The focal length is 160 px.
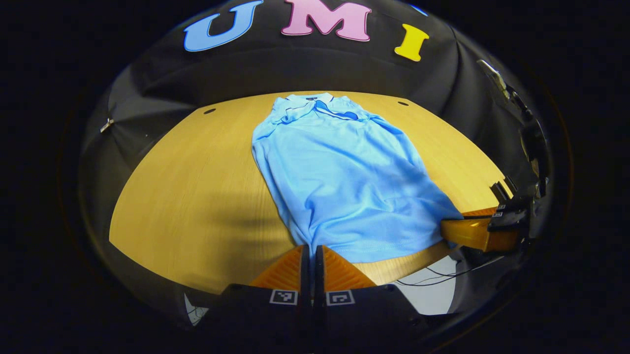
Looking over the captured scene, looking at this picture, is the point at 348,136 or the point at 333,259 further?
the point at 348,136

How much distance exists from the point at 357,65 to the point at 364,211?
2.151 feet

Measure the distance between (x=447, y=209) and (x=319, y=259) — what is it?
0.568ft

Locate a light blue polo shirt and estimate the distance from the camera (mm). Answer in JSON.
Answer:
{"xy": [344, 182], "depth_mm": 195}

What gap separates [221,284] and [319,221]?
5.04 inches

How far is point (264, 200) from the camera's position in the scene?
17.9cm

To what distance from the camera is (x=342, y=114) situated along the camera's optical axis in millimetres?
346

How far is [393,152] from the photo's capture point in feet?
0.766

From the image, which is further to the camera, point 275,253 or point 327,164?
point 327,164

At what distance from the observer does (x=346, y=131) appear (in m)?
0.293

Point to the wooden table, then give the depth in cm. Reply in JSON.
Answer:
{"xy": [197, 182], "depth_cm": 19.6}

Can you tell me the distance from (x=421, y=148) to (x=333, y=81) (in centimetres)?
50.7

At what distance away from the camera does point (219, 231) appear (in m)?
0.144

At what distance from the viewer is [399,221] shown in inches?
5.83

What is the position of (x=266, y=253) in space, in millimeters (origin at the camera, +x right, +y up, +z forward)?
(-46, -80, 132)

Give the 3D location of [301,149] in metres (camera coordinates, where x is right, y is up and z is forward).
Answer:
(-0.020, 0.056, 0.246)

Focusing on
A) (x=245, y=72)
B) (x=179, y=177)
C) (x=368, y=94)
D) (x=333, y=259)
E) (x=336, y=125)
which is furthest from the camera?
(x=368, y=94)

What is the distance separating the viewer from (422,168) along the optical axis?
214 mm

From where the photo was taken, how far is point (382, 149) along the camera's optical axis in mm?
245
